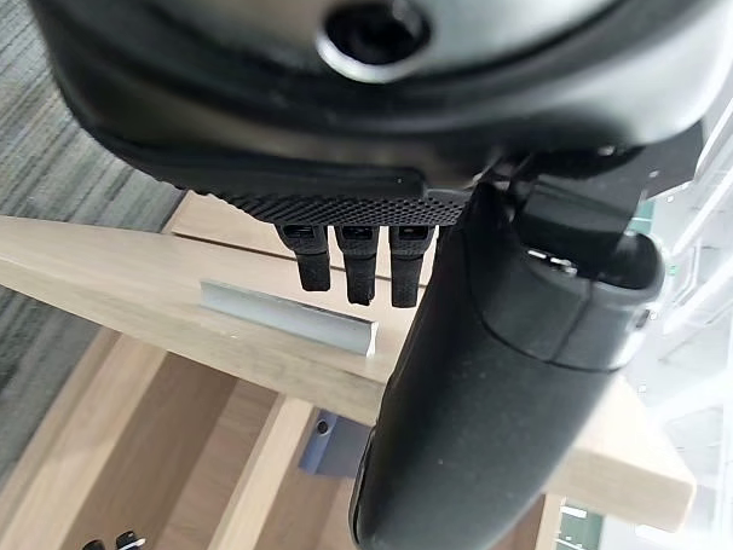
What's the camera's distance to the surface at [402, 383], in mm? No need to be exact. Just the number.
70
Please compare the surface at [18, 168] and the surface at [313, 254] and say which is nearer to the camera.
surface at [313, 254]
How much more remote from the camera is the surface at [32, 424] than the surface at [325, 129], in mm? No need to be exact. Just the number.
596
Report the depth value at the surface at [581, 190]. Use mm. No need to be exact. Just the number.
50
